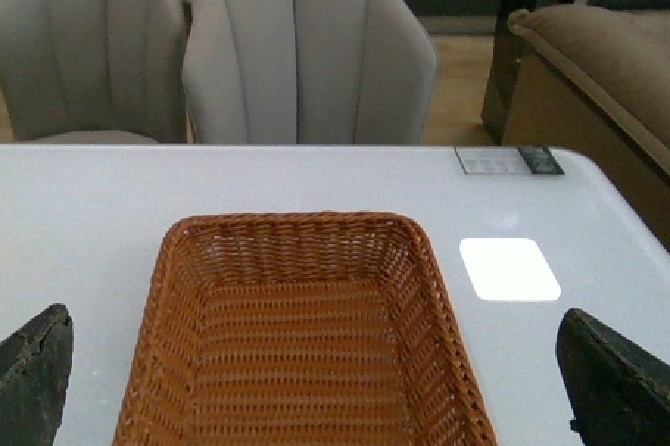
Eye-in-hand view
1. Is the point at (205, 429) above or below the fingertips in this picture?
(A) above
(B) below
(B) below
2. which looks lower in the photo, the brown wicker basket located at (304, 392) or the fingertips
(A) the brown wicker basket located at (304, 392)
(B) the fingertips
(A) the brown wicker basket located at (304, 392)
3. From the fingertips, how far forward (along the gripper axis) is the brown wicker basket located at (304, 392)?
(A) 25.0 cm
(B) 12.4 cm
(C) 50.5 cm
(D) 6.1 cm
(A) 25.0 cm
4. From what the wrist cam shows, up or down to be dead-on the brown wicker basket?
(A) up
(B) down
(B) down
